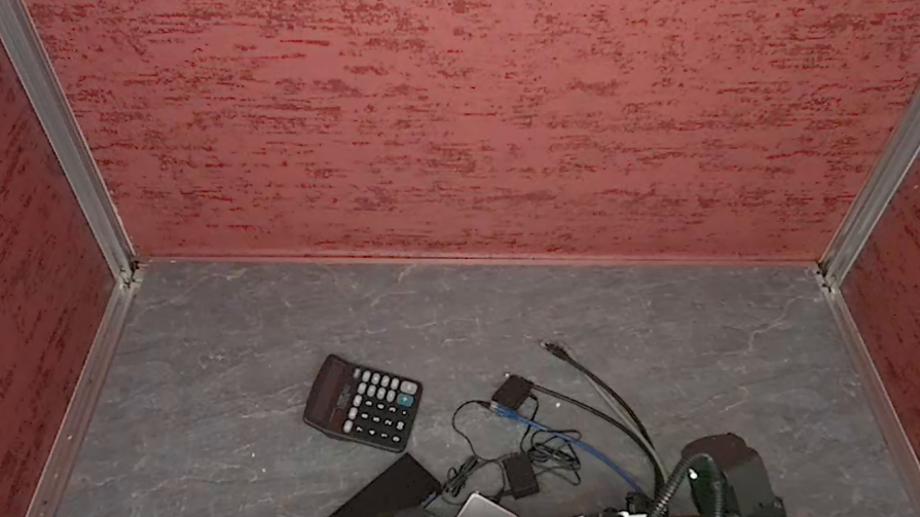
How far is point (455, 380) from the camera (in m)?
1.092
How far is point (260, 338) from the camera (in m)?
1.134
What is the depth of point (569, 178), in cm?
114.1
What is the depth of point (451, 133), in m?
1.071
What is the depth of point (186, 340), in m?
1.136
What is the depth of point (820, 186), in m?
1.160
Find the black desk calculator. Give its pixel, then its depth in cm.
(350, 401), 103.6 cm
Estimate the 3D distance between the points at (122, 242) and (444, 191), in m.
0.540
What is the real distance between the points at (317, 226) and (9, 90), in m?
0.457
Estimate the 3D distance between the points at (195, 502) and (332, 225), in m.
0.493
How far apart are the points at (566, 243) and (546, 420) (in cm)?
35.2
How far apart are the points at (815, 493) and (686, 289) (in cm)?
38.2
